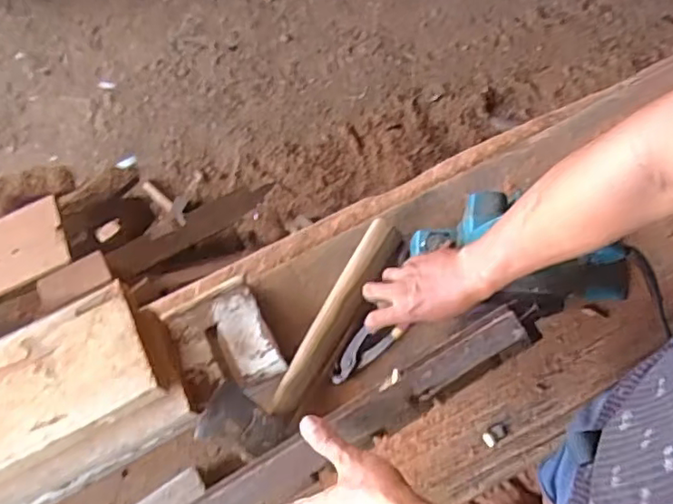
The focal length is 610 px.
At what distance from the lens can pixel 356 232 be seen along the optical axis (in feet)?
2.811

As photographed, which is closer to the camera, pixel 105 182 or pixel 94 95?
pixel 105 182

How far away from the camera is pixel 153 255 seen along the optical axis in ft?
3.631

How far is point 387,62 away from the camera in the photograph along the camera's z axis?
198.4 centimetres

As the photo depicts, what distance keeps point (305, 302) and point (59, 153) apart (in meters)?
1.399

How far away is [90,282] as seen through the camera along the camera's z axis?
103.0 cm

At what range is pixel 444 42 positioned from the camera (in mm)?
1992

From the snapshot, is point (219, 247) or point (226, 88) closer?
point (219, 247)

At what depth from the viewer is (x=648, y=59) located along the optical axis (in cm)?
192.3

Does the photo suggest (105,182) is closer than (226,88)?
Yes

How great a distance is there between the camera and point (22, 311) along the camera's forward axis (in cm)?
102.2

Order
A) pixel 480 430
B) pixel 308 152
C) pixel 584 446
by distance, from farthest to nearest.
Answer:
pixel 308 152 → pixel 480 430 → pixel 584 446

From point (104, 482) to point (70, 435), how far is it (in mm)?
153

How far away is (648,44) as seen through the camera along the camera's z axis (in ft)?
6.497

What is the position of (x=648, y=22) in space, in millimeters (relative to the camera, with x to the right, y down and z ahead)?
(1008, -742, 1964)

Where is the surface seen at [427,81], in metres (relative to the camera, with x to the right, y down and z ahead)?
(0.292, -0.548, 1.951)

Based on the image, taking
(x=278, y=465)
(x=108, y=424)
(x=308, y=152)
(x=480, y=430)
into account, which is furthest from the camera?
(x=308, y=152)

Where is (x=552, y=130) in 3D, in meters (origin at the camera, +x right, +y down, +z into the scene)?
(0.316, -0.178, 0.889)

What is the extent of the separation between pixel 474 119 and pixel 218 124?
2.667 feet

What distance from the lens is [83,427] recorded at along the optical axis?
65.1cm

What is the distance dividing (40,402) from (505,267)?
511mm

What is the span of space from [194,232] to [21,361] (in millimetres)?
494

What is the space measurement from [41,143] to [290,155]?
30.17 inches
